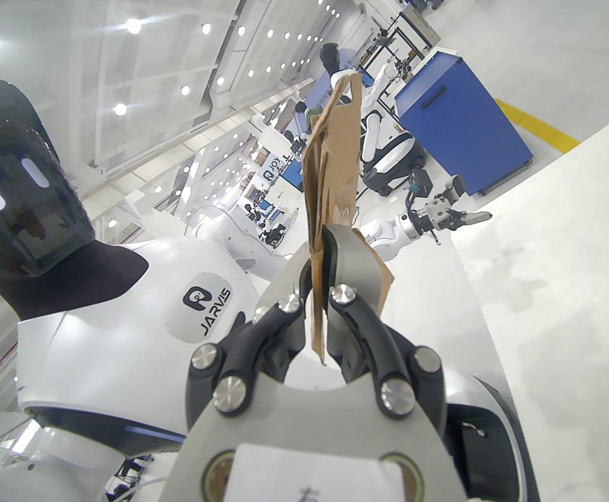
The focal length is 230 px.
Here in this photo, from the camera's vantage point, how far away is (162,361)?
0.243 meters

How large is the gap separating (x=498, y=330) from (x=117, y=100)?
4928mm

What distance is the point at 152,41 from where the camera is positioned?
307.0cm

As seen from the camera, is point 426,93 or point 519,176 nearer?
point 426,93

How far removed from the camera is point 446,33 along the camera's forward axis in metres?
4.232

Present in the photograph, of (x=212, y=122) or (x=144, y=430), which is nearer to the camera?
(x=144, y=430)

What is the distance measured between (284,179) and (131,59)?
316.9 cm

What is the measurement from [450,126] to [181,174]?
208.70 inches

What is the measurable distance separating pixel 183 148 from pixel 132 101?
1265 millimetres

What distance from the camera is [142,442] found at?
23.3 centimetres

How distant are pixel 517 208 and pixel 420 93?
39.70 inches

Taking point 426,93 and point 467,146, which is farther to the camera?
point 467,146

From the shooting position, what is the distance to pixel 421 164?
7.952 feet

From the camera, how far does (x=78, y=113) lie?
279.1 cm

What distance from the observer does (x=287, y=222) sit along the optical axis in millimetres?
4842

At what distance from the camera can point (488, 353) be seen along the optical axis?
3.072 ft

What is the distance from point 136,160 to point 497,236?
17.571ft

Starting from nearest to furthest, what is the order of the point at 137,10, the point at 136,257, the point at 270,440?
the point at 270,440 < the point at 136,257 < the point at 137,10

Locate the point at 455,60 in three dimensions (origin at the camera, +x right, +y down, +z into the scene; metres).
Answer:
(0.728, -0.924, 1.117)

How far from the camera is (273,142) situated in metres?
5.626

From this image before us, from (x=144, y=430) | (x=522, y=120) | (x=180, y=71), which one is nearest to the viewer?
(x=144, y=430)

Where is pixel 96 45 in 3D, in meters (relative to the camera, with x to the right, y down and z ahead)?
(-2.707, -2.444, 2.477)

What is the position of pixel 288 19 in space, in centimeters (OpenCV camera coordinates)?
(-58.2, -528.9, 514.9)
